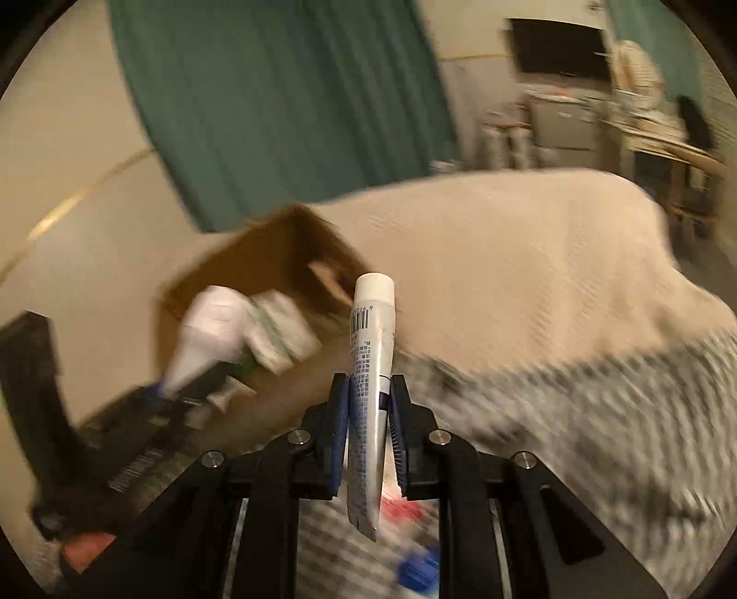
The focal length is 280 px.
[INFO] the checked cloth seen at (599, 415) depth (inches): 7.5
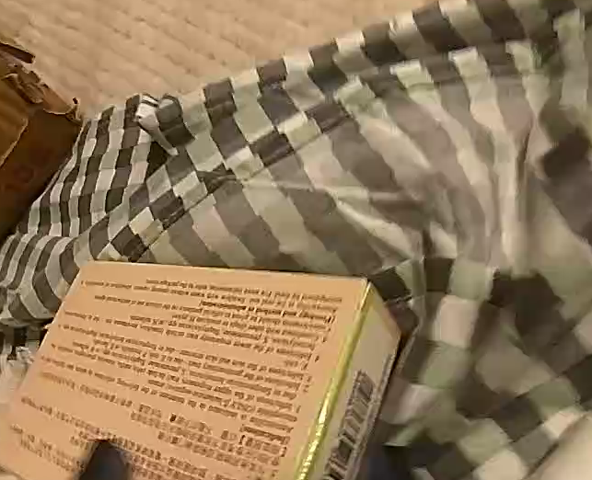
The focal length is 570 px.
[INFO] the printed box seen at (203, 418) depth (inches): 4.7
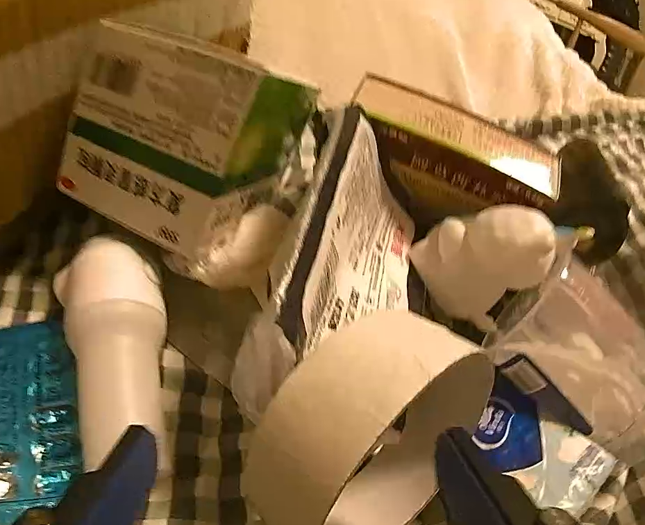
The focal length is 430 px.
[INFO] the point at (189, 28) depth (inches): 7.9
